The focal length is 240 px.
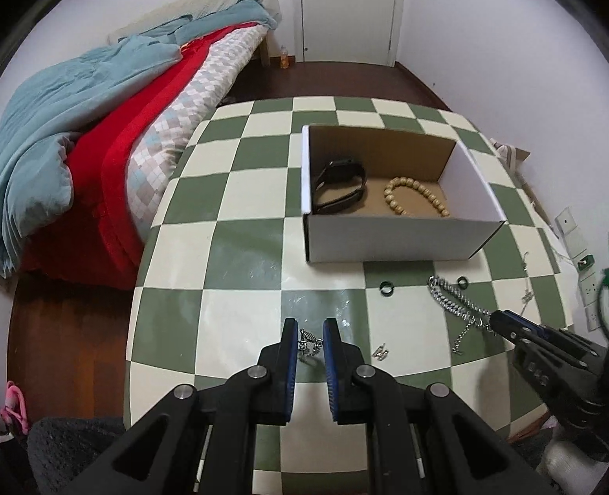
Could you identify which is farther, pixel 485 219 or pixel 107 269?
pixel 107 269

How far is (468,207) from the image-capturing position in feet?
0.708

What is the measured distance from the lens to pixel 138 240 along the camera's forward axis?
354mm

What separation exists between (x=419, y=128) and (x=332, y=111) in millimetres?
156

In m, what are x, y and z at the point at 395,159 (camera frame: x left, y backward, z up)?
(-0.105, -0.255, 0.105)

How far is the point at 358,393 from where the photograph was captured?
0.070 meters

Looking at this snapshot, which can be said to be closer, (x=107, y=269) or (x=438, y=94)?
(x=107, y=269)

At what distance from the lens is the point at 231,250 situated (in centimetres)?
23.5

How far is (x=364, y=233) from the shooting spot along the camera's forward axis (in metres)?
0.183

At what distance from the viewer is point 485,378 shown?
15.6cm

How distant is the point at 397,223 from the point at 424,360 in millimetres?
120

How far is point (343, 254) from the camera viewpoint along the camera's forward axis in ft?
0.696

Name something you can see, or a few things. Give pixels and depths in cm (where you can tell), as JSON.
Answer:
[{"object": "checked table", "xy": [244, 293], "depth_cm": 21.2}, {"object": "bead bracelet", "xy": [415, 195]}, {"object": "thick chain", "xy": [452, 300]}, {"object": "box", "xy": [389, 240], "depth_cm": 19.1}, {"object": "small silver chain", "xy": [309, 346]}, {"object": "black band", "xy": [338, 185]}]

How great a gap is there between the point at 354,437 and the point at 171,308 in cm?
20.2

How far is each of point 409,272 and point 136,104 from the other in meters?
0.637

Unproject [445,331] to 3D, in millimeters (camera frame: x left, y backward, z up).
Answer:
(-130, -185, -76)

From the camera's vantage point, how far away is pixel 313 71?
1605 millimetres

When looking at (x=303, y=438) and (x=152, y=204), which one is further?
(x=152, y=204)
